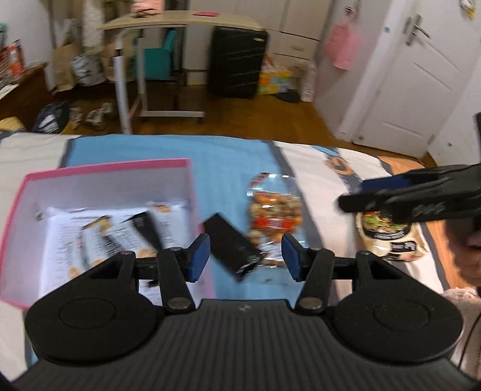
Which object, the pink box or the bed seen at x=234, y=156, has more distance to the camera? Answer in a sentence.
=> For the pink box versus the bed, the deeper object is the bed.
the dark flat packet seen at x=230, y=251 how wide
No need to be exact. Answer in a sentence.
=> The real-world width of the dark flat packet seen at x=230, y=251 is close to 2 inches.
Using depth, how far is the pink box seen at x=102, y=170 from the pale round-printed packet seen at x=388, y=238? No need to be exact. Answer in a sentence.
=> The actual distance between the pink box and the pale round-printed packet seen at x=388, y=238 is close to 19 inches.
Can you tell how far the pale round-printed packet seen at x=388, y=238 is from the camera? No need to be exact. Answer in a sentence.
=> The pale round-printed packet seen at x=388, y=238 has a depth from the camera of 14 inches.
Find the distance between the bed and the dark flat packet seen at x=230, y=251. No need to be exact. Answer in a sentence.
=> The bed and the dark flat packet seen at x=230, y=251 are 9 inches apart.
